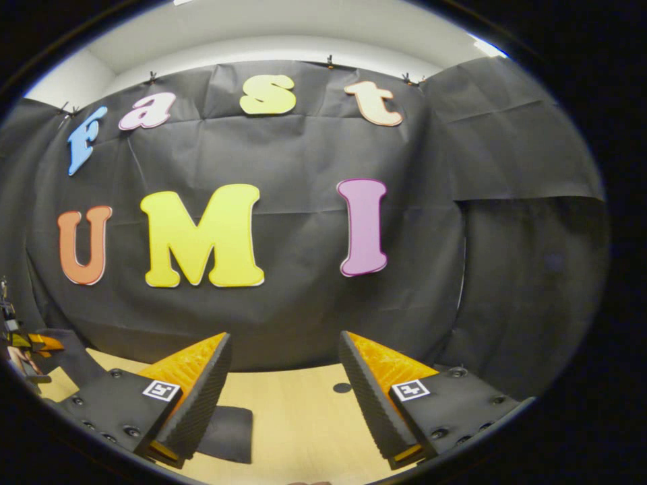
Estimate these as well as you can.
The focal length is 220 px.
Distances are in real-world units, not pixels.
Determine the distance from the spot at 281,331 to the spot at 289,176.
Around 53.1 cm.
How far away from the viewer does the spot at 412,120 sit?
Around 74.1 cm.
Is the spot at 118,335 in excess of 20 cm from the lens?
Yes.
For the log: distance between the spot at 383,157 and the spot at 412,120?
Around 32.1 cm.
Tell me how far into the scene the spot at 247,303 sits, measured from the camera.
Around 56.6 cm.
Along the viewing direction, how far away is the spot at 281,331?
Around 59.9 cm.
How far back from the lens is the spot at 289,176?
Around 62.2 cm.
